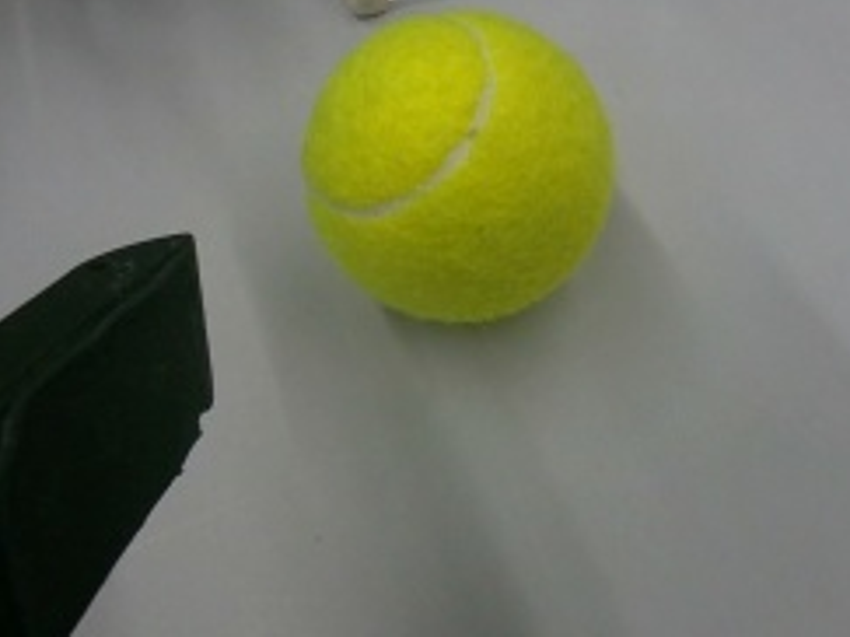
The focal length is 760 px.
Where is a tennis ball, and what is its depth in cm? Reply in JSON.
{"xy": [456, 138], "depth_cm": 13.6}
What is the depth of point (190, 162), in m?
0.21
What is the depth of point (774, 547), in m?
0.16
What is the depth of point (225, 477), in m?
0.16
